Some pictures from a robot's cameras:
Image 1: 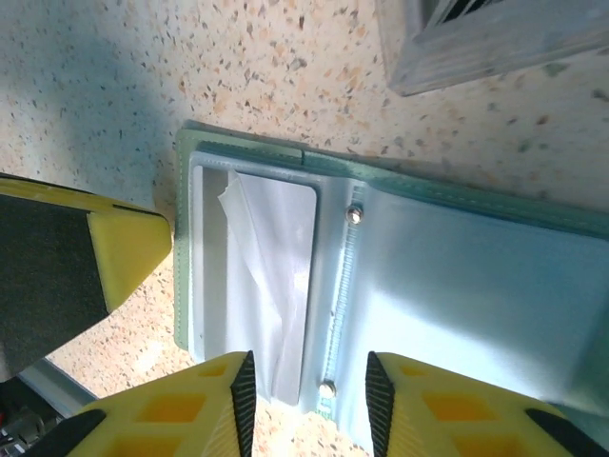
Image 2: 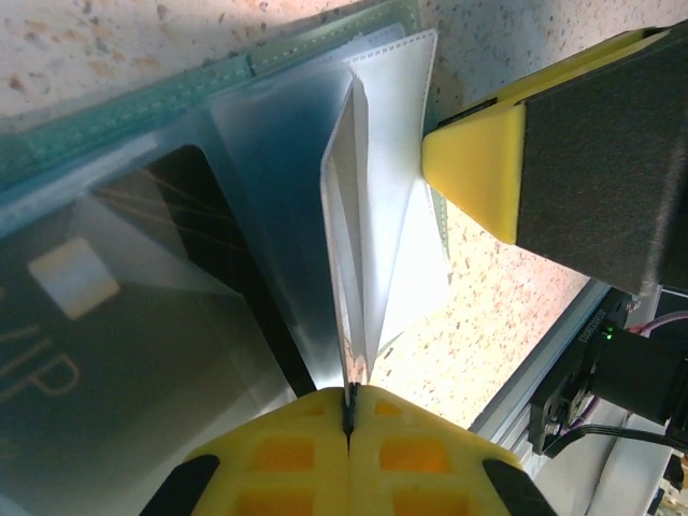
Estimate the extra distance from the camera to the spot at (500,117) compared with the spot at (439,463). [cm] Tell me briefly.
Roughly 3 centimetres.

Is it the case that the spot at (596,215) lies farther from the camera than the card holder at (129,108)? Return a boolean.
True

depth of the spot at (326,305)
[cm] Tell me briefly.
12 centimetres, roughly.

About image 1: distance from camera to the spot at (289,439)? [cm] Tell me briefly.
The spot at (289,439) sits about 17 centimetres away.

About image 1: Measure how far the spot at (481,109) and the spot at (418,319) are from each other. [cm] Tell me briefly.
I get 6 centimetres.

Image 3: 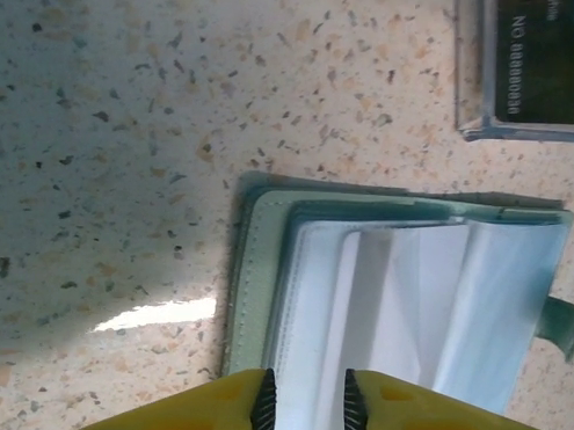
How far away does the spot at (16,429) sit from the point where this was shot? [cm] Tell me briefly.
Maybe 10 centimetres.

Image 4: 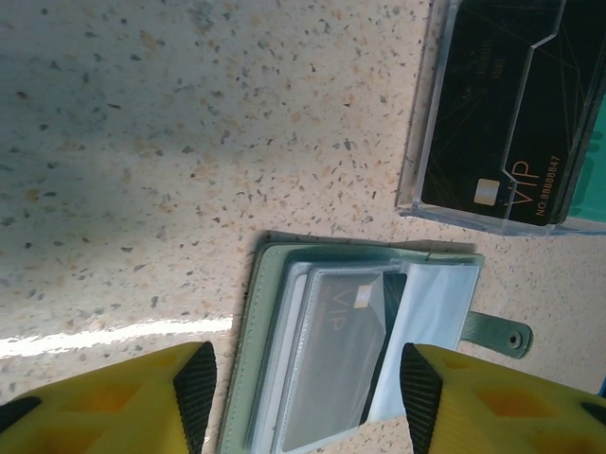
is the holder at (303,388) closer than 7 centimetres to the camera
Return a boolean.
False

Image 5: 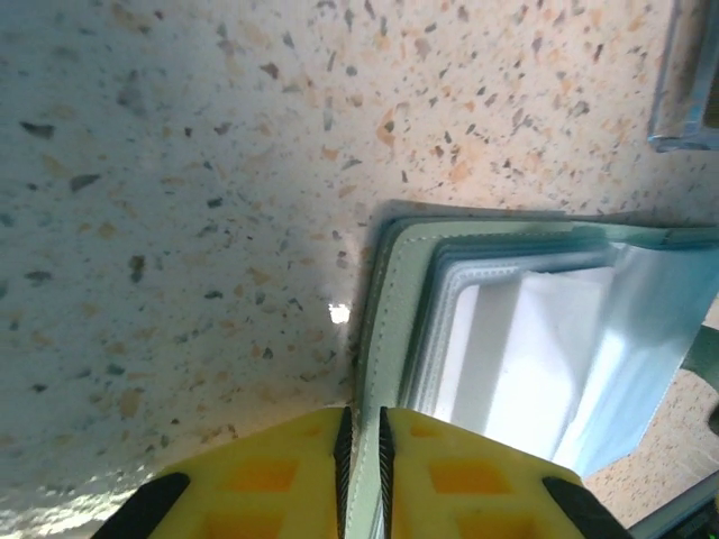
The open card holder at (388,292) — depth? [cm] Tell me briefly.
9 centimetres, roughly.

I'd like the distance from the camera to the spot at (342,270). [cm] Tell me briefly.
Approximately 8 centimetres.

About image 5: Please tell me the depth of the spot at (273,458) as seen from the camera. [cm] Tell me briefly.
7 centimetres or so.

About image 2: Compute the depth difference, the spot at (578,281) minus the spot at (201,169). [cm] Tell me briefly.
22 centimetres farther.

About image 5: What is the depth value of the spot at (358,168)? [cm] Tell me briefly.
Looks like 8 centimetres.

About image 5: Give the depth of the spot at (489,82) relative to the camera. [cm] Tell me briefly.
Approximately 8 centimetres.

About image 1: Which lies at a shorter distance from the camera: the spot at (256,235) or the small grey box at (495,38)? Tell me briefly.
The small grey box at (495,38) is nearer.

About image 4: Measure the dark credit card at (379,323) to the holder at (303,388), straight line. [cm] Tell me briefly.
Around 5 centimetres.

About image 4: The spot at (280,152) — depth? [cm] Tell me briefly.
Roughly 14 centimetres.

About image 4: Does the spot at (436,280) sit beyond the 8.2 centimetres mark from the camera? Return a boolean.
True

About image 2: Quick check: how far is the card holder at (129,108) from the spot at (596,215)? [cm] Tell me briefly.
Somewhere around 10 centimetres.

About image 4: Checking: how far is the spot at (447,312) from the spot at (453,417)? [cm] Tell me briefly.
About 16 centimetres apart.

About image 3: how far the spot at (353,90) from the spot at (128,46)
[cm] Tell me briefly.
I get 6 centimetres.

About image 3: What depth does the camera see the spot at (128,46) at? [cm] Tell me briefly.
Estimated at 9 centimetres.

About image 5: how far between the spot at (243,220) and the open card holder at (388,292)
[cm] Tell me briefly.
That's roughly 3 centimetres.

